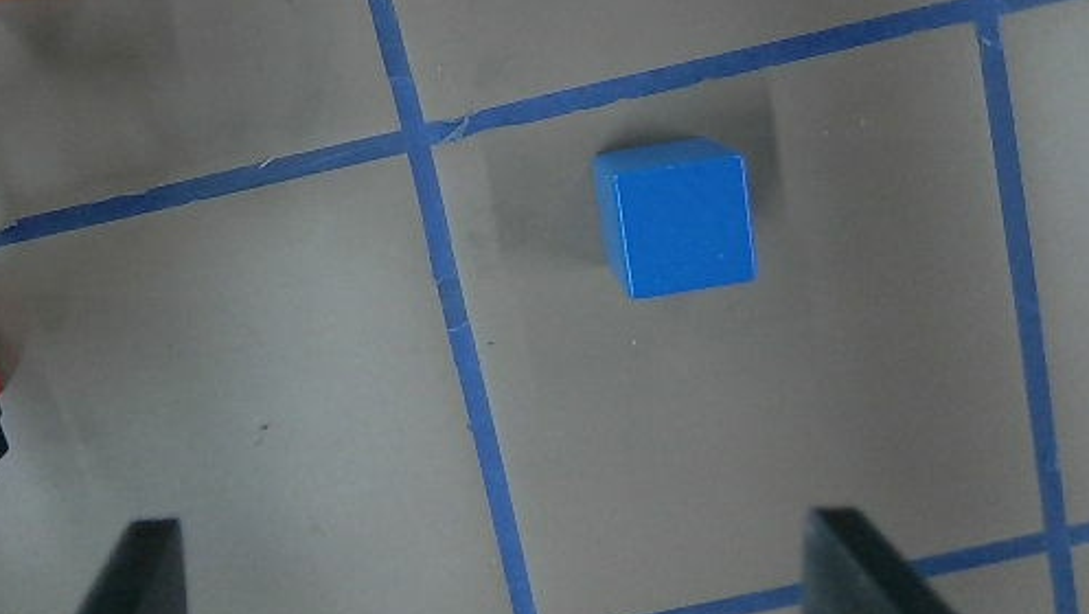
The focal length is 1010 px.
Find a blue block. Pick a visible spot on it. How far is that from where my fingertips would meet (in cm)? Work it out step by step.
Where the fingertips would meet: pixel (489, 543), depth ≈ 16.0 cm
Blue block: pixel (673, 200), depth ≈ 37.8 cm
Forward = object depth − fingertip depth = 37.8 − 16.0 = 21.8 cm
Right of the fingertips ≈ 8.4 cm
Down from the fingertips ≈ -4.6 cm
Distance = √(forward² + right² + down²) = √(21.8² + 8.4² + (-4.6)²) = 23.8 cm
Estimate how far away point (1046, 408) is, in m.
0.44
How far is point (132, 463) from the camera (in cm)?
45.3
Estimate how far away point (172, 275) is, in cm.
43.9
